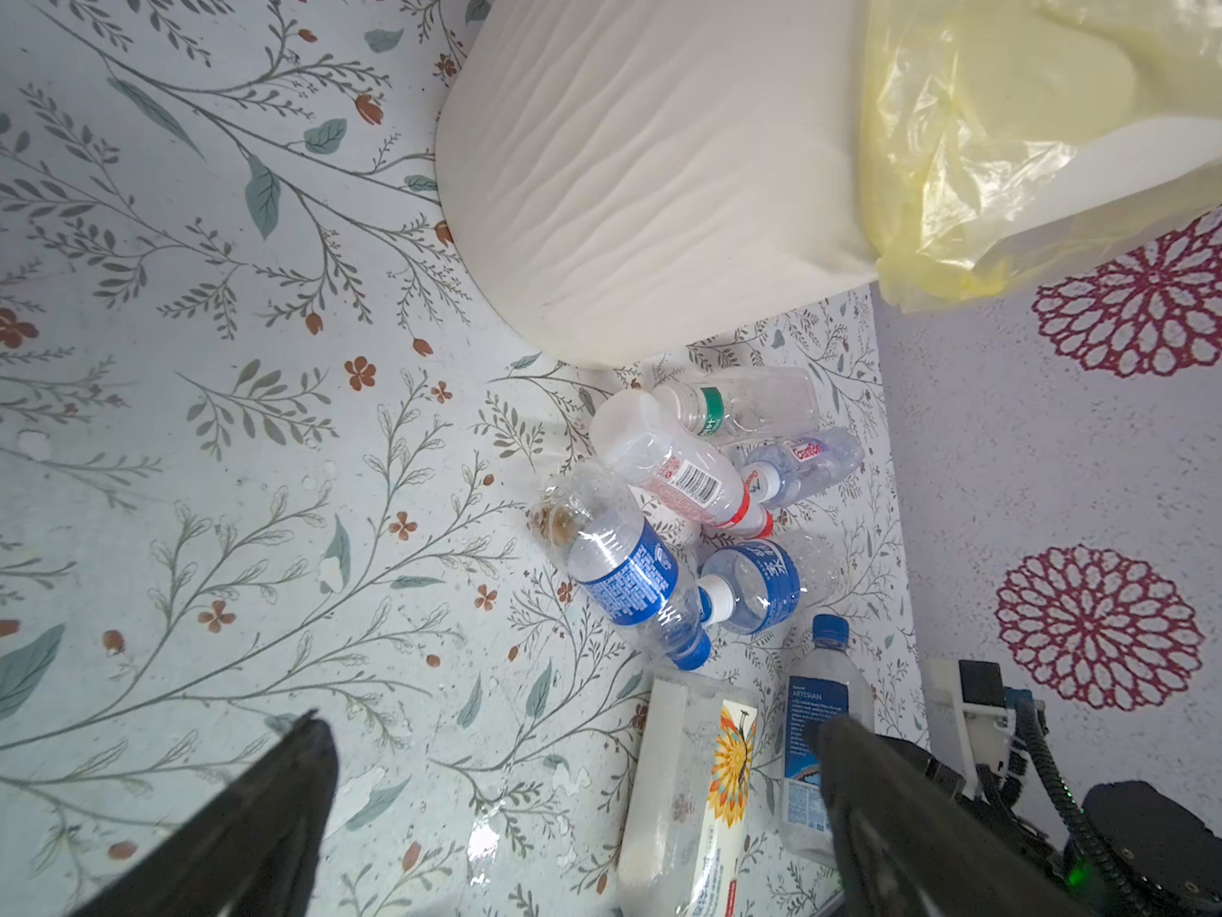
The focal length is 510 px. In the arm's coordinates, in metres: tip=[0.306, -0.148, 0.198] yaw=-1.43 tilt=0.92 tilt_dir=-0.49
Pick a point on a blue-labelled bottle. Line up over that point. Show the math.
Blue-labelled bottle: pixel (594, 533)
Spot straight below the gripper: (324, 650)
Gap right in the image ≈ 0.128 m
Gap up in the image ≈ 0.055 m
Image right, in the arm's axes = (cos(yaw), sin(yaw)) = (cos(-1.43), sin(-1.43)) = (0.140, -0.990)
Image up, in the arm's axes = (-sin(yaw), cos(yaw)) = (0.990, 0.140)
Move = gap right × image right + gap up × image up = 0.128 × (0.140, -0.990) + 0.055 × (0.990, 0.140) = (0.072, -0.119) m
Goal = tip + move = (0.306, -0.148) + (0.072, -0.119) = (0.378, -0.267) m
Length of the move = √(0.072² + (-0.119)²) = 0.139 m
Lined up already (within 0.02 m)? 0.139 ≥ 0.02, so no
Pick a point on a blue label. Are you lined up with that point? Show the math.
Blue label: pixel (635, 590)
Spot straight below the gripper: (324, 650)
Gap right in the image ≈ 0.157 m
Gap up in the image ≈ 0.024 m
Image right, in the arm's axes = (cos(yaw), sin(yaw)) = (cos(-1.43), sin(-1.43)) = (0.140, -0.990)
Image up, in the arm's axes = (-sin(yaw), cos(yaw)) = (0.990, 0.140)
Move = gap right × image right + gap up × image up = 0.157 × (0.140, -0.990) + 0.024 × (0.990, 0.140) = (0.046, -0.152) m
Goal = tip + move = (0.306, -0.148) + (0.046, -0.152) = (0.352, -0.300) m
Length of the move = √(0.046² + (-0.152)²) = 0.159 m
Lined up (within 0.02 m)? 0.159 ≥ 0.02, so no
